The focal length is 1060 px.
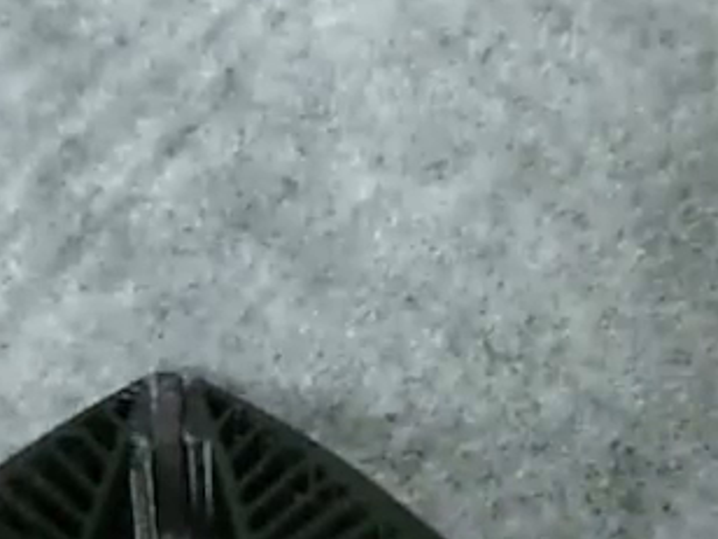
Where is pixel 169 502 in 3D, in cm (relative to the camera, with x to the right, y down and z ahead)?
(-2.1, 2.6, 11.6)

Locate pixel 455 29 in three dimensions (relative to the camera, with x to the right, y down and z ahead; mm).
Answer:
(11, -27, 121)

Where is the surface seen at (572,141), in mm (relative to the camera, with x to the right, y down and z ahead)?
(24, -15, 125)

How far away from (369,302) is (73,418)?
0.036m

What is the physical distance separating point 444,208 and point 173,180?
0.031m

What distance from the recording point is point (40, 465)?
0.104 meters

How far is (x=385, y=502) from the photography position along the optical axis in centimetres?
10.3

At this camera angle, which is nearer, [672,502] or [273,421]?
[273,421]

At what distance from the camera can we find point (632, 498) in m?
0.131

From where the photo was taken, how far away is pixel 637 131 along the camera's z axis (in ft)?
0.414

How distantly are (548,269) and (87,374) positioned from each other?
0.054m

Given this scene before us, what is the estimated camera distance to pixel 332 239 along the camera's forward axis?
12.1 centimetres

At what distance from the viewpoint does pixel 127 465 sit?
0.108 meters

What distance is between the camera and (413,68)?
120 mm

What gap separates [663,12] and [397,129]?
0.033m

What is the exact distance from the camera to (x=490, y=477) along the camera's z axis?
0.419 ft

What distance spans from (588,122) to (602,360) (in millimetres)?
28

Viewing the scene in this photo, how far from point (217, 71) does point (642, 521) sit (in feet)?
0.238

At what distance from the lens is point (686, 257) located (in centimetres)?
12.9
